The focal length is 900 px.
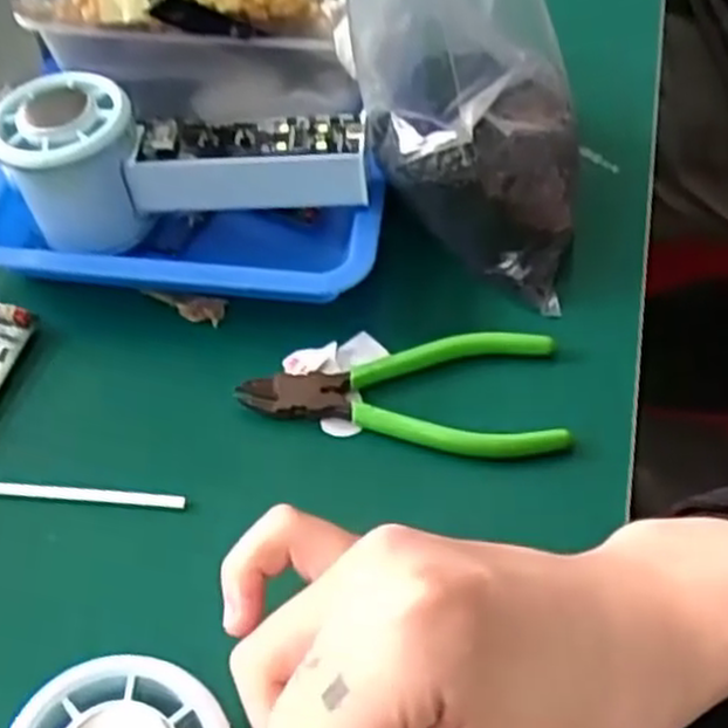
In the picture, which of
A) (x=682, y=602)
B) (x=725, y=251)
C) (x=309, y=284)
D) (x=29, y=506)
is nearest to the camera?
(x=682, y=602)

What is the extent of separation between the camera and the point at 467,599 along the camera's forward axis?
0.646 ft

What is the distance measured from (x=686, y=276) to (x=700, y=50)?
25.5cm

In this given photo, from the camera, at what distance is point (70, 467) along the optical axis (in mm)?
335

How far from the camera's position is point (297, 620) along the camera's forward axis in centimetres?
23.5

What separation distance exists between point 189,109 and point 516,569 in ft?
1.00

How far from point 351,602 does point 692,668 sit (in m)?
0.09

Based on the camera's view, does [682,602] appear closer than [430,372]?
Yes

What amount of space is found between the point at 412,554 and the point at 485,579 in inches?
0.71

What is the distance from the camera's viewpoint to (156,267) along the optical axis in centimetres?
36.4

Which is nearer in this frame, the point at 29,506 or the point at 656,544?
the point at 656,544

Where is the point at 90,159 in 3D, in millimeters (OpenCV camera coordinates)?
(-111, -83, 367)

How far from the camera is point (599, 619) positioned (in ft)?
0.70

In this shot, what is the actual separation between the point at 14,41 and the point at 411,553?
0.36 meters

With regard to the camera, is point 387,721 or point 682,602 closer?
point 387,721

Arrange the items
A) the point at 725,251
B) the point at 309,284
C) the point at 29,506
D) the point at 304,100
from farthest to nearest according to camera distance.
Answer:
the point at 725,251 > the point at 304,100 > the point at 309,284 > the point at 29,506

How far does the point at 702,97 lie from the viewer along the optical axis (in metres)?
0.68

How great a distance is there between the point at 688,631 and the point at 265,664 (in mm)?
108

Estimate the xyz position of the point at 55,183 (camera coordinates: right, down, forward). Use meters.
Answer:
(-0.126, -0.074, 0.370)

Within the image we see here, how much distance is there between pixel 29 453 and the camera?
1.107 ft

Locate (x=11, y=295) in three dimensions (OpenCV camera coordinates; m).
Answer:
(-0.151, -0.029, 0.384)

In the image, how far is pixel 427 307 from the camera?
384 millimetres

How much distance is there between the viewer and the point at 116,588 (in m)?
0.31
